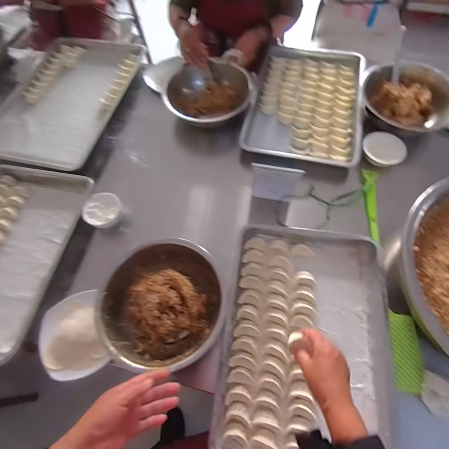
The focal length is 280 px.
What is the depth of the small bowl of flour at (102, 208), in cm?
75.4
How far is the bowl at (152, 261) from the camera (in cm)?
63.6
